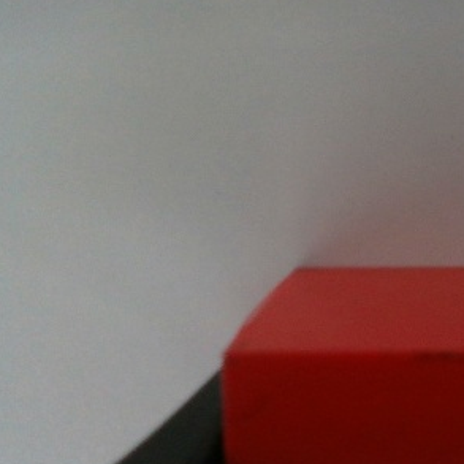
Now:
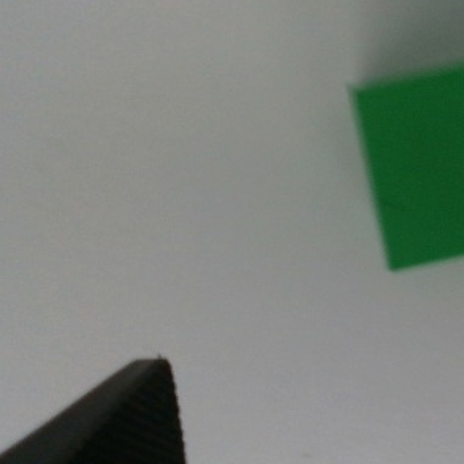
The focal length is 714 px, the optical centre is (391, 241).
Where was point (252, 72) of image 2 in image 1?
out of view
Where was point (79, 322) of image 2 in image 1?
out of view
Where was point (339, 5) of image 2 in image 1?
out of view
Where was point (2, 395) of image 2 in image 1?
out of view
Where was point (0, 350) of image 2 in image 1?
out of view
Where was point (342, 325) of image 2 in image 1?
out of view
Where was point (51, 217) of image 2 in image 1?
out of view
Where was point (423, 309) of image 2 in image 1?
out of view
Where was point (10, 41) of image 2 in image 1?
out of view
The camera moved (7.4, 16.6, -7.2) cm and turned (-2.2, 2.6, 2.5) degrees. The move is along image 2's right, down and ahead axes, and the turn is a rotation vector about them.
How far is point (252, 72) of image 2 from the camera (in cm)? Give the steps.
Same point in image 1: out of view, so can't triangulate
Estimated depth: about 21.6 cm
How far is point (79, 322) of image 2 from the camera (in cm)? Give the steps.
Same point in image 1: out of view, so can't triangulate
Estimated depth: about 23.1 cm
